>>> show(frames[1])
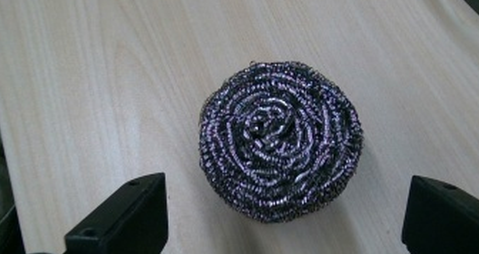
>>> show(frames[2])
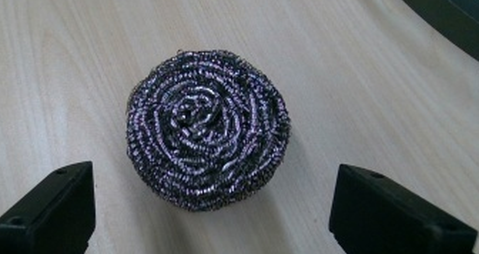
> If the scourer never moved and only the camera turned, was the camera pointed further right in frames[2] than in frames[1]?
yes
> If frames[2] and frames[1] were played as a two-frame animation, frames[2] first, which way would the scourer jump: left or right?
right
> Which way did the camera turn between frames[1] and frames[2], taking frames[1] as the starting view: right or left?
right
